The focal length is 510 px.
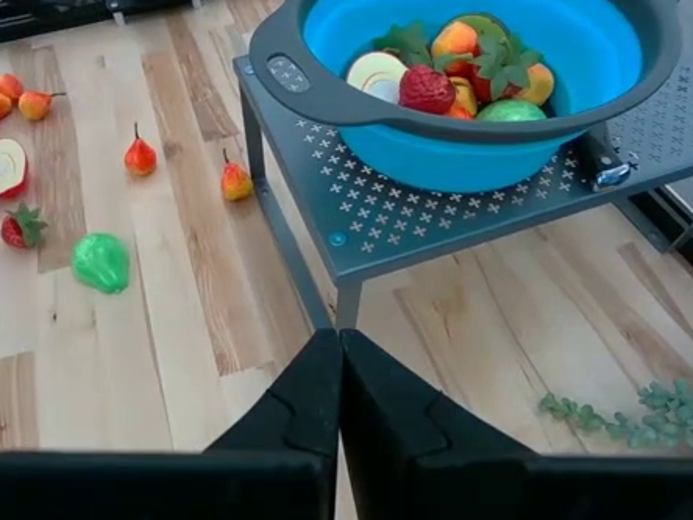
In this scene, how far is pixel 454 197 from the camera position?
312 mm

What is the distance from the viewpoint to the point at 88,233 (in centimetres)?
45.2

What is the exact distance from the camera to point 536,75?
328mm

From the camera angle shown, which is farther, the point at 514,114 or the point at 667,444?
the point at 667,444

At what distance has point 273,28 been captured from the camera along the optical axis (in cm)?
26.7

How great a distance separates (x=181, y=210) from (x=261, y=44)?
251 millimetres

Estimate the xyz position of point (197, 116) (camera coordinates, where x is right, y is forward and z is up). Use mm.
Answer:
(-167, 552, 161)

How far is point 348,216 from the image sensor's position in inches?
11.83

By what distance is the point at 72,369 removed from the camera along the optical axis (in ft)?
1.231

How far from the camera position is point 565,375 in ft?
1.302

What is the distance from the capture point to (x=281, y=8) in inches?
11.00

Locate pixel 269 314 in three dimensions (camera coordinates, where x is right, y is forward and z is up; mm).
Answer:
(-65, 414, -45)

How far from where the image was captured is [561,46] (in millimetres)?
334

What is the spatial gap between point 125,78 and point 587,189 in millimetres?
521

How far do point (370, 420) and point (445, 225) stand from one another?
0.233 m

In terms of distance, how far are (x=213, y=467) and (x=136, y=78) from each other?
2.129ft

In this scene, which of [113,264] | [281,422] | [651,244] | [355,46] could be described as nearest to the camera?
[281,422]

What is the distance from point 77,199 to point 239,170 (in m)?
0.167

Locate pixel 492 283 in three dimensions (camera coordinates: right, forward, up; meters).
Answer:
(0.121, 0.442, -0.020)

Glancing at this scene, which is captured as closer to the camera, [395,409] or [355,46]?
[395,409]

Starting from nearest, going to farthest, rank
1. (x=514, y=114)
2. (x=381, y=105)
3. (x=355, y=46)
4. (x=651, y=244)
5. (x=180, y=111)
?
1. (x=381, y=105)
2. (x=514, y=114)
3. (x=355, y=46)
4. (x=651, y=244)
5. (x=180, y=111)

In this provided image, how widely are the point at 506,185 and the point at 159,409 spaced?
0.927 ft

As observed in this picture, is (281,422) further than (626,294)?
No
